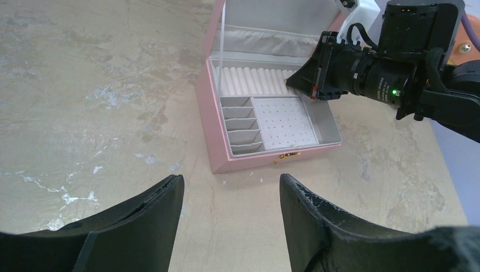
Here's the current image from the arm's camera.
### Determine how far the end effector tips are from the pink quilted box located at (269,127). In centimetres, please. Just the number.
25.7

